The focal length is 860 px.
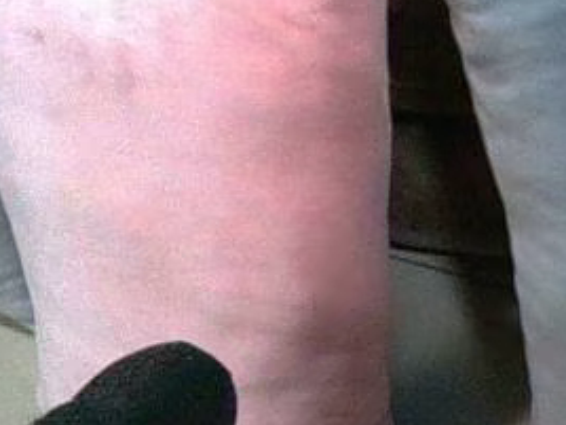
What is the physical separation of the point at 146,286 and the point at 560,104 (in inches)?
8.90

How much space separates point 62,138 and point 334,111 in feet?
0.465

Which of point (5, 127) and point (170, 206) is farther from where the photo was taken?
point (5, 127)

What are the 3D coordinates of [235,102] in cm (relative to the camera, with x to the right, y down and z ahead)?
(-1.9, -4.7, 38.9)

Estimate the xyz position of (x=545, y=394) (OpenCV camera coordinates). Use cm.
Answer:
(14.0, 9.7, 44.0)

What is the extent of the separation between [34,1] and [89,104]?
0.056 m

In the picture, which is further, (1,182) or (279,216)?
(1,182)

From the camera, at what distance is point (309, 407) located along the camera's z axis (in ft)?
1.499

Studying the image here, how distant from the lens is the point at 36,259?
0.513 m

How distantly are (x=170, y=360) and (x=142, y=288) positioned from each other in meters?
0.362

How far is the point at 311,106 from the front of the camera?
15.27 inches

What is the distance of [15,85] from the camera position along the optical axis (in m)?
0.464

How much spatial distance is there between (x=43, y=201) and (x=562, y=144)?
275mm

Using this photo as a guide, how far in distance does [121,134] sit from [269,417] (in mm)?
163

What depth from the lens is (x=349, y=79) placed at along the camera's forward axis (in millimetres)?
391

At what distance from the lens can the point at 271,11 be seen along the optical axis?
378mm

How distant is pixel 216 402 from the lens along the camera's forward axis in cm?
9.9

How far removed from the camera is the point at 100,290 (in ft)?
1.563

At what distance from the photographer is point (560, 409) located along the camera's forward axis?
430 millimetres

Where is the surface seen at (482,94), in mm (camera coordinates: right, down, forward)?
(85, -50, 366)
